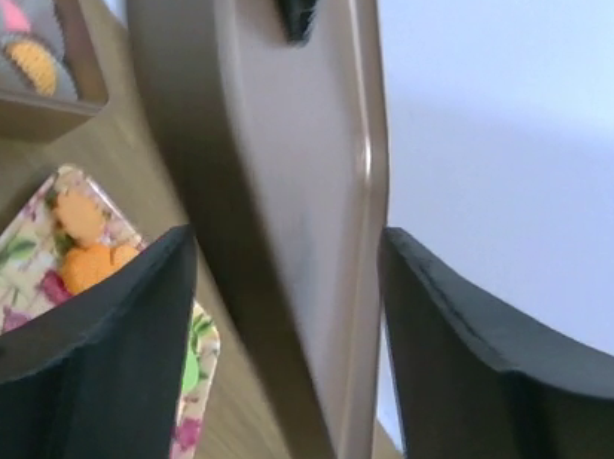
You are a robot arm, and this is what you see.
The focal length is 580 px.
<question>Tell me how far it is between the surface at (463, 21) and the surface at (112, 15).</question>
<answer>366 millimeters</answer>
<question>Checking: how far is the surface at (463, 21) from my camera right now?</question>
<answer>586 millimeters</answer>
<question>For the log: distance between the surface at (458, 232) and the surface at (494, 61)?</question>
<answer>199 millimeters</answer>
<question>The surface at (112, 15) is less than 400 millimeters from camera, true? Yes or no?</question>
<answer>no</answer>
<question>How far is the surface at (458, 232) from where the picture was taken?</question>
<answer>695 millimeters</answer>
<question>If I drew a straight line from the surface at (506, 204) to the surface at (494, 196), how long would it be?</question>
<answer>18 millimeters</answer>
